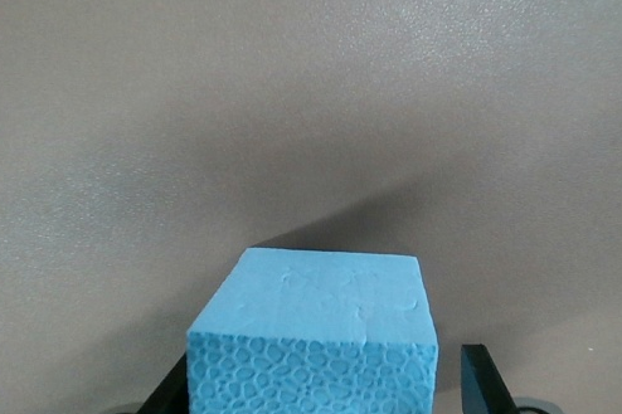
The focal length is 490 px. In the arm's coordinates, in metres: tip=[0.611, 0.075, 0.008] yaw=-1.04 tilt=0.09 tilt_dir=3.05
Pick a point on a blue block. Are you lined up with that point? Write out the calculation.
Blue block: at (314, 350)
Going straight down, the gripper lands at: (337, 360)
Error right in the picture ≈ 0.001 m
Error up in the picture ≈ 0.031 m
Picture right, in the arm's axes = (cos(yaw), sin(yaw)) = (cos(-1.04), sin(-1.04)) = (0.506, -0.862)
Picture up, in the arm's axes = (-sin(yaw), cos(yaw)) = (0.862, 0.506)
Move = error right * picture right + error up * picture up = 0.001 * (0.506, -0.862) + 0.031 * (0.862, 0.506) = (0.027, 0.015) m
Goal = tip + move = (0.611, 0.075) + (0.027, 0.015) = (0.638, 0.090) m
Distance to move = sqrt(0.027^2 + 0.015^2) = 0.031 m
Lined up (within 0.02 m)? 0.031 >= 0.02, so no
